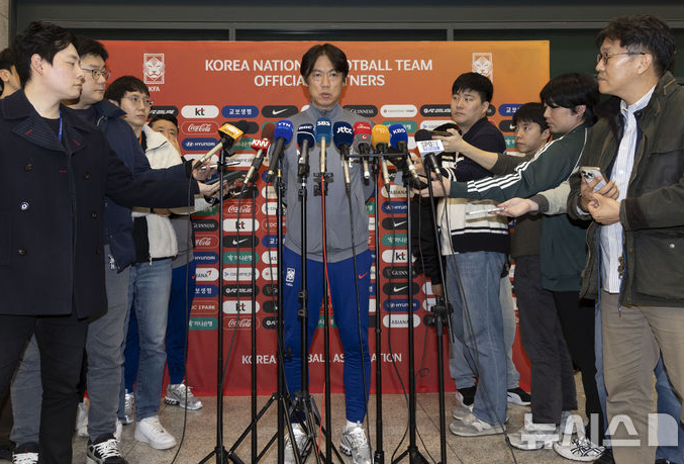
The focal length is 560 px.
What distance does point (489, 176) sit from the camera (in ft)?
9.89

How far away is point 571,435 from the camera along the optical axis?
9.85ft

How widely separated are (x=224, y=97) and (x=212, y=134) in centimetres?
30

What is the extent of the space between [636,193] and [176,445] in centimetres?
256

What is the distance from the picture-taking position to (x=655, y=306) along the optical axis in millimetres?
2008

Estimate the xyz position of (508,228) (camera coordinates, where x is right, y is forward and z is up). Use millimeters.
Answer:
(993, 3329, 18)

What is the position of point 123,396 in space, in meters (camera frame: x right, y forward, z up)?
(-1.27, 3.22, -0.95)

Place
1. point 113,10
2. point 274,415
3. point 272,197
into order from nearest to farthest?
point 274,415, point 272,197, point 113,10

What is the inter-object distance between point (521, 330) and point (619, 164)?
4.05 feet

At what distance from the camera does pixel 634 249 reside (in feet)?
6.67

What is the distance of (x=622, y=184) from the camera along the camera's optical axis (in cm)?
216

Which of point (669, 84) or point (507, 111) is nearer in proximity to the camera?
point (669, 84)

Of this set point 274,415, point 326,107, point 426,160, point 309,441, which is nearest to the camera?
point 426,160

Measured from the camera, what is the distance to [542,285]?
9.76 ft

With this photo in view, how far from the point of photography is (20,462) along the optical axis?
248 cm

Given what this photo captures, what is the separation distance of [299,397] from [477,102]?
2.01m

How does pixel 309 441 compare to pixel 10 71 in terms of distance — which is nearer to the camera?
pixel 309 441

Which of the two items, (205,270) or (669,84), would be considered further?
(205,270)

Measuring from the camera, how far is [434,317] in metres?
2.13

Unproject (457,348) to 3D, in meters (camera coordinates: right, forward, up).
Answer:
(0.77, 3.73, -0.77)

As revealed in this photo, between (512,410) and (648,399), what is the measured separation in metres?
1.58

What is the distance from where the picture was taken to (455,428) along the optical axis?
321 centimetres

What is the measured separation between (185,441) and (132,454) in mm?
320
